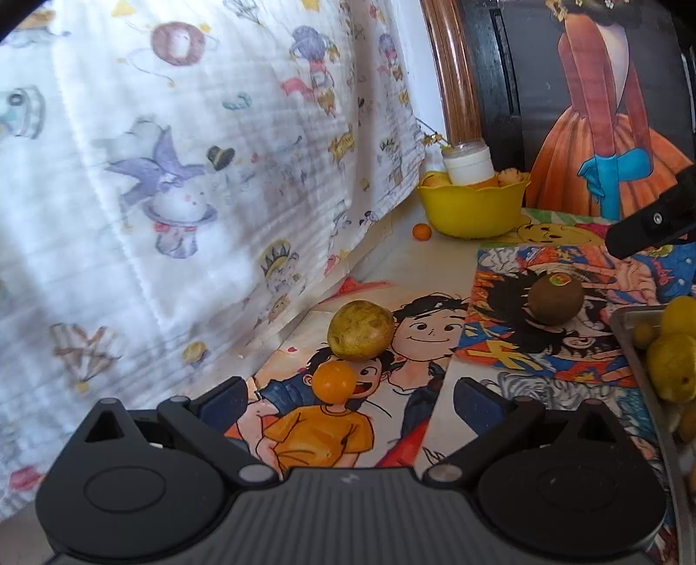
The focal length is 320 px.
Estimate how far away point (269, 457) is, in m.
0.200
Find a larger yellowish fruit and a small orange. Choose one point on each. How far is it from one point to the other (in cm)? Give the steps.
Larger yellowish fruit: at (361, 330), depth ≈ 26.1 cm
Small orange: at (334, 381), depth ≈ 23.7 cm
Gap in the image plane ≈ 4.2 cm
Depth gap = 26.1 - 23.7 = 2.4 cm
Straight-line distance = √(gap in the image plane² + depth gap²) = √(4.2² + 2.4²) = 4.8 cm
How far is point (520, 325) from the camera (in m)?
0.293
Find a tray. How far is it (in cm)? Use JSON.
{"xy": [624, 318], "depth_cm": 24.5}
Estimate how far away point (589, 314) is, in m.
0.285
